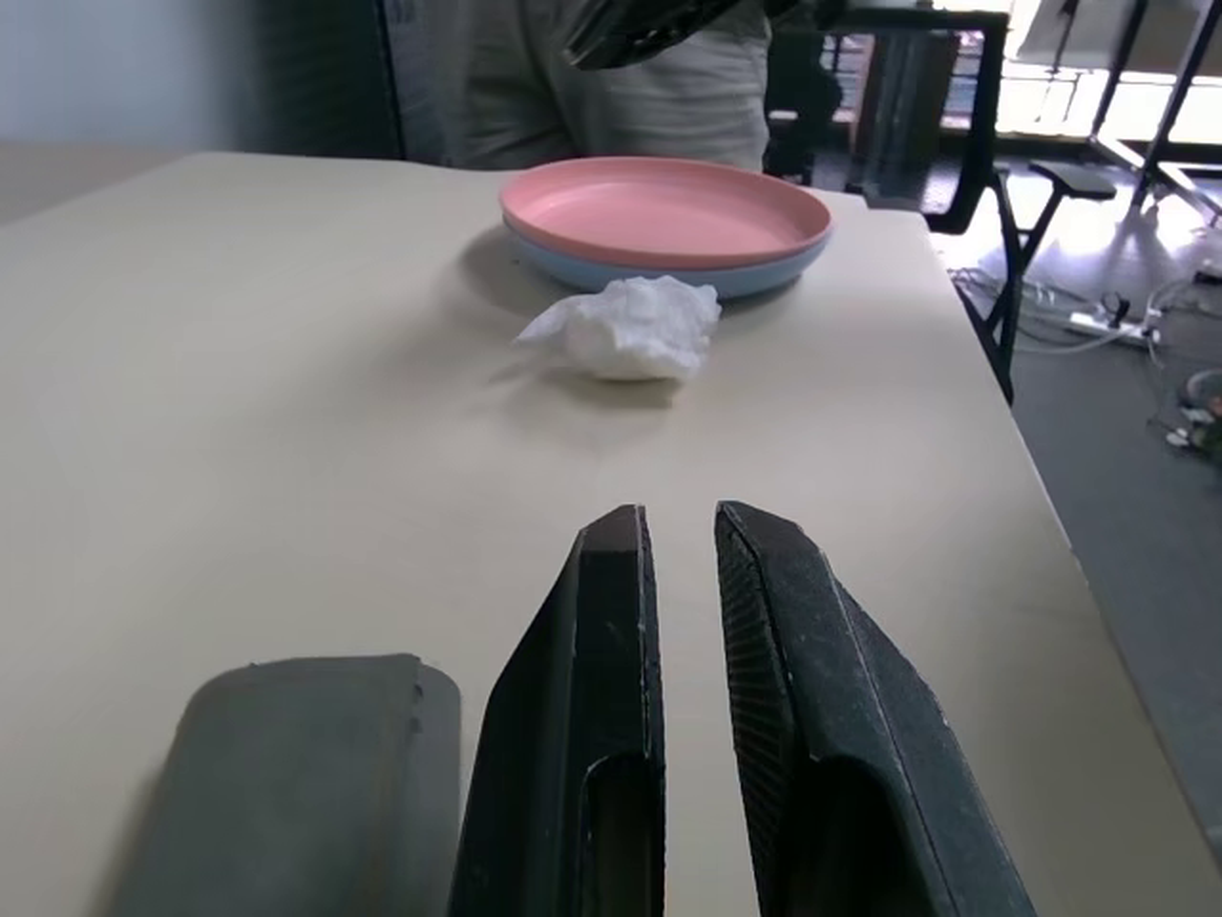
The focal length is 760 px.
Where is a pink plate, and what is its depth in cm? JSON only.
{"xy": [663, 214], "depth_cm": 49.2}
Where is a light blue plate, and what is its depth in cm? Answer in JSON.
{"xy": [575, 272], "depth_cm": 37.9}
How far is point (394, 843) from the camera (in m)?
0.133
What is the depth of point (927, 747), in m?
0.061
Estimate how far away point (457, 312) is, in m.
0.390
